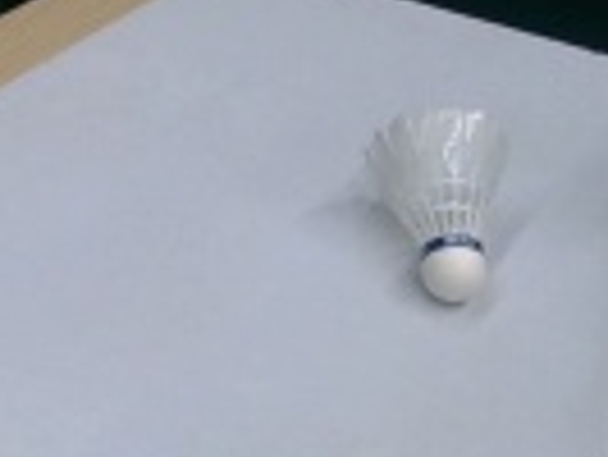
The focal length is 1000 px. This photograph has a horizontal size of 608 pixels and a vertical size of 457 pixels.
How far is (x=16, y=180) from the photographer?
501 mm

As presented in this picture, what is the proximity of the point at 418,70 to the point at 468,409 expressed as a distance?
0.265 meters

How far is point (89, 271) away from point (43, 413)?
0.087 m

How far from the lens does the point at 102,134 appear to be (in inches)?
21.38

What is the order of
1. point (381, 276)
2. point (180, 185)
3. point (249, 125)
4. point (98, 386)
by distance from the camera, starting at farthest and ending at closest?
1. point (249, 125)
2. point (180, 185)
3. point (381, 276)
4. point (98, 386)

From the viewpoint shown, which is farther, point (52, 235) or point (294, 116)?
point (294, 116)

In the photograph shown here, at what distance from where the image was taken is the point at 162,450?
372 millimetres

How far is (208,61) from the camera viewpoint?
0.615 metres

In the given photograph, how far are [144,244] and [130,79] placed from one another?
15.8 centimetres

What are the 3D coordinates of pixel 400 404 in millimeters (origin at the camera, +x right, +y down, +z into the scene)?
(35, 68, 404)

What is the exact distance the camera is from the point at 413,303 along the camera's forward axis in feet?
1.482

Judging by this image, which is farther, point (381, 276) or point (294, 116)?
point (294, 116)

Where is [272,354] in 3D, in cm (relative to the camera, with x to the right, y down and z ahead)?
(-1.4, 5.2, 41.9)

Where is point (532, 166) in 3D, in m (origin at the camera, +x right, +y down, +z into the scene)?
(0.111, -0.031, 0.545)

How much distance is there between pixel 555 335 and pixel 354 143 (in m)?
0.157

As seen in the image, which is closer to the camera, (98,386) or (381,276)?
(98,386)

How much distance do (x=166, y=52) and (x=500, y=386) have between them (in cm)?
30.9

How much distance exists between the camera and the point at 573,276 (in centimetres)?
47.7

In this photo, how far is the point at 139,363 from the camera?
0.406 meters

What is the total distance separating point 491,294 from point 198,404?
144 mm

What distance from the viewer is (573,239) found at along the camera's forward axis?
0.497 metres

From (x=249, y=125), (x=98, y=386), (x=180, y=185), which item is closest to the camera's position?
(x=98, y=386)

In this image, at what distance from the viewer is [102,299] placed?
0.434m
